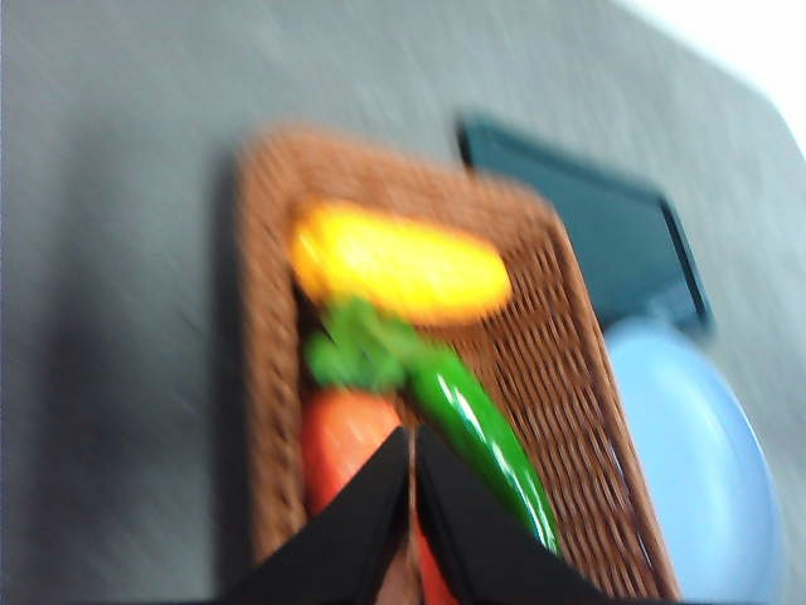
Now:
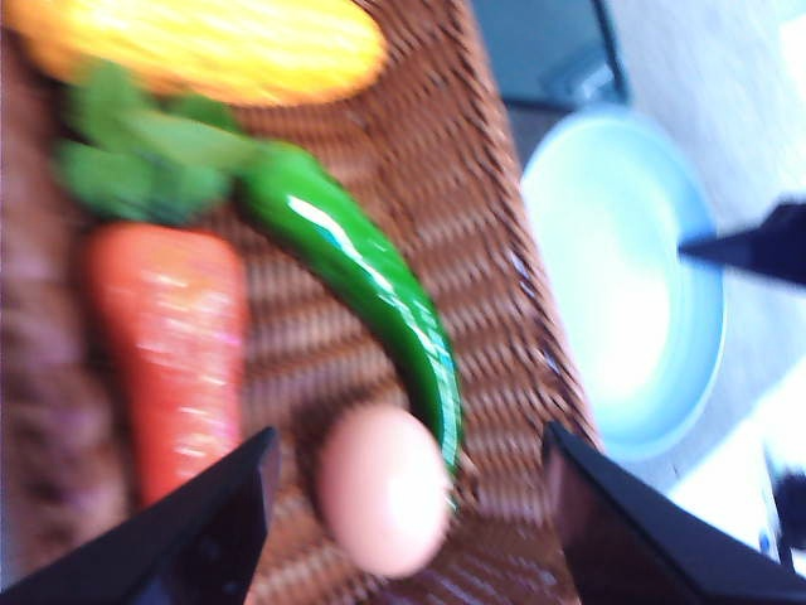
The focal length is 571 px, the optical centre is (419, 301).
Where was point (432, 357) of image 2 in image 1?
[540, 534]
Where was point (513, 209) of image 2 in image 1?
[611, 415]
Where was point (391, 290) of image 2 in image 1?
[508, 467]
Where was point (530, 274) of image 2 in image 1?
[627, 473]
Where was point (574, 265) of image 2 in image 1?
[668, 475]
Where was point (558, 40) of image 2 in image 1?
[647, 282]
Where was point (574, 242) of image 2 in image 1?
[667, 454]
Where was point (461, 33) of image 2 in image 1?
[571, 280]
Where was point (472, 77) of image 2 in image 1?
[581, 315]
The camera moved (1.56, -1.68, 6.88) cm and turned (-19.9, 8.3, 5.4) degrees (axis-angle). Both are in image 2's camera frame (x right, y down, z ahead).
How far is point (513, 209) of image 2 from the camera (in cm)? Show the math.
In image 1: (611, 415)
Lens distortion: small
Corrected for the turn = (611, 415) rotated by (19.9, -8.3, -5.4) degrees = (522, 200)
Parallax in x = 522 - 513 = 9 px, too small to triangulate
Depth ≈ 24.4 cm
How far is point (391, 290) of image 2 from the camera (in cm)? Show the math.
In image 1: (508, 467)
Lens distortion: small
Corrected for the turn = (508, 467) rotated by (19.9, -8.3, -5.4) degrees = (428, 259)
Parallax in x = 428 - 391 = 37 px
Pixels from centre = 428 - 419 = 9 px
Depth = (focal length · move right - pixels from centre · move ahead) / parallax = (571 · 1.56 - 9 · 6.88) / 37 = (890.76 - 61.92) / 37 = 828.84 / 37 = 22.4 cm
